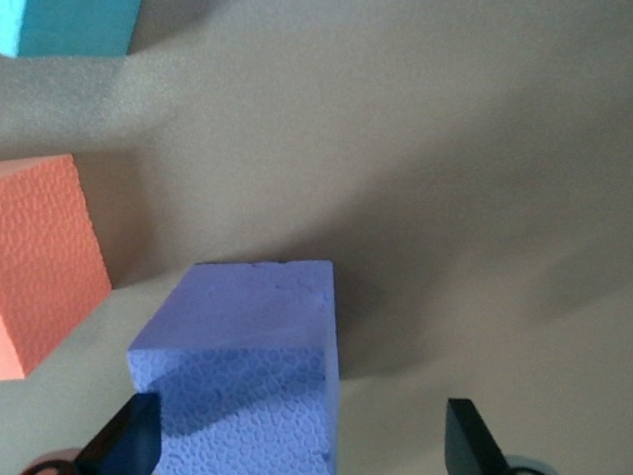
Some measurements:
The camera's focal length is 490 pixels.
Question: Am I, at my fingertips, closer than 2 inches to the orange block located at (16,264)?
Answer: no

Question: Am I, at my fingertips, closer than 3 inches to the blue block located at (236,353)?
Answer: yes

